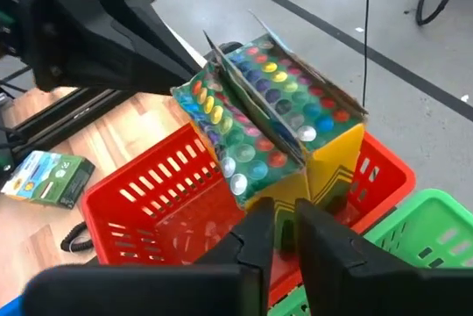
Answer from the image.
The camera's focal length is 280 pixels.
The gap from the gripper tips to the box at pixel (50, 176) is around 42.2 centimetres.
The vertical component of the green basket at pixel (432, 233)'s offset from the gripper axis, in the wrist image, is 2.9 centimetres down.
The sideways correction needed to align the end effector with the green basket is 7.7 centimetres to the right.
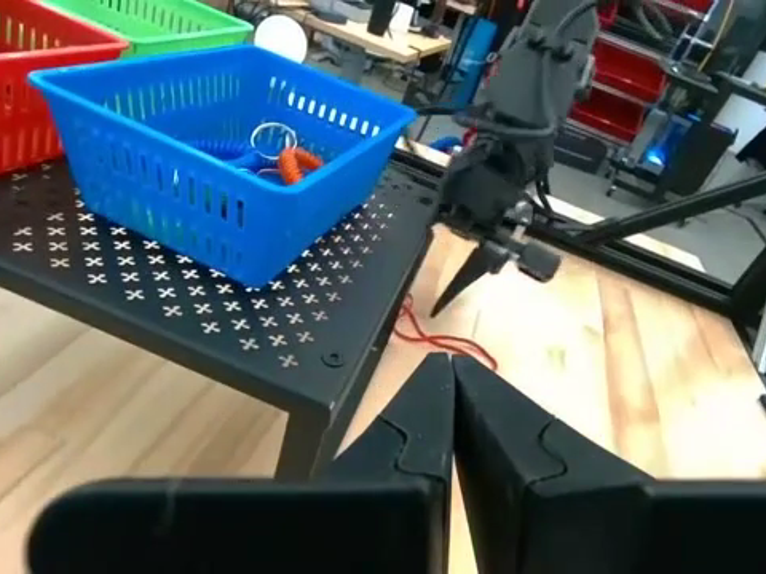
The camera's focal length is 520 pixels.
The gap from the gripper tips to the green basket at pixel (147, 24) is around 37.3 centimetres.
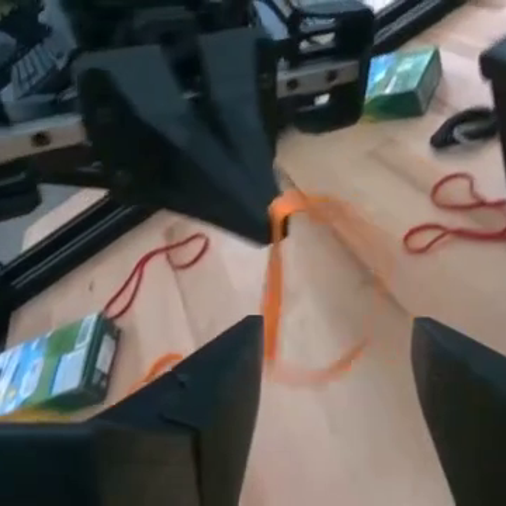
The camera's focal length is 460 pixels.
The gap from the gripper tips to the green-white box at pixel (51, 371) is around 32.8 centimetres.
